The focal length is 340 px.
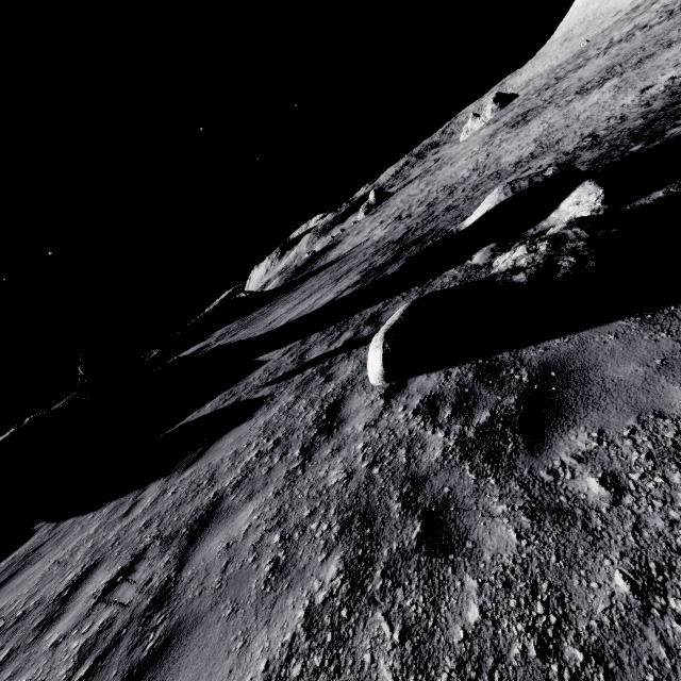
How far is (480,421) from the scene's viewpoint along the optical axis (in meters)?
3.15

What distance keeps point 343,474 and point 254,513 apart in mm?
1141

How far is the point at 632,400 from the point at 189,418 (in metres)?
9.58

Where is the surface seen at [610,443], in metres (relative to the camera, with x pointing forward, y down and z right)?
(2.29, 0.69, 1.81)

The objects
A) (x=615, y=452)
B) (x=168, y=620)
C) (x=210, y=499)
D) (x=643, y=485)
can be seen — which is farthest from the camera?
(x=210, y=499)

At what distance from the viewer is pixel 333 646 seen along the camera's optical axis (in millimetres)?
2088

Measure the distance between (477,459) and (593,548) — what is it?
1.00 m

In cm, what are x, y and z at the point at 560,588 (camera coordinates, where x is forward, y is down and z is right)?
(174, 127, 112)

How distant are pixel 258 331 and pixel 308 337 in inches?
380

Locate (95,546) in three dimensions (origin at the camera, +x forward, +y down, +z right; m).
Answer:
(5.38, 3.25, -3.87)

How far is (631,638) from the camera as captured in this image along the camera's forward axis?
4.79 feet

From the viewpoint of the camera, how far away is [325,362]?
24.3ft

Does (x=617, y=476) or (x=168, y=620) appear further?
(x=168, y=620)

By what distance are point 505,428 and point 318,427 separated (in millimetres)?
2609

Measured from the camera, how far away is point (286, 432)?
5.23 m

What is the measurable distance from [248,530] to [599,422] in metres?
3.36

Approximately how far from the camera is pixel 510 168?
24422 mm

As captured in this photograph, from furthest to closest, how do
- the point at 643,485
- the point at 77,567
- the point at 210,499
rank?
the point at 77,567, the point at 210,499, the point at 643,485

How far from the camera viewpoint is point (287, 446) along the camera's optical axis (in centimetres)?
480

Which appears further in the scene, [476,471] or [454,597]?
[476,471]

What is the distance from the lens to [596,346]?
321cm

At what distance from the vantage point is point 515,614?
1.75 meters

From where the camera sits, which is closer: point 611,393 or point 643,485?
point 643,485
